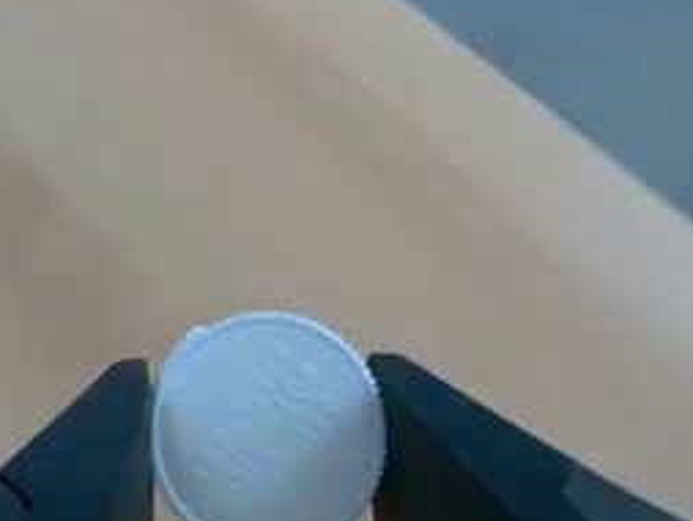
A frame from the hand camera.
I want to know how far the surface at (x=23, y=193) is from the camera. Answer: 22.4cm
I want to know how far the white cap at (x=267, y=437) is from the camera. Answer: 9.6cm
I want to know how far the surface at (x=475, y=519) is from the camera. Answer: 7.6cm
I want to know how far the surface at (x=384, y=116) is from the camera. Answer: 25.4cm
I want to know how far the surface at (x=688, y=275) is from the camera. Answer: 25.6cm
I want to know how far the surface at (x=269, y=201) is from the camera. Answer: 23.8cm
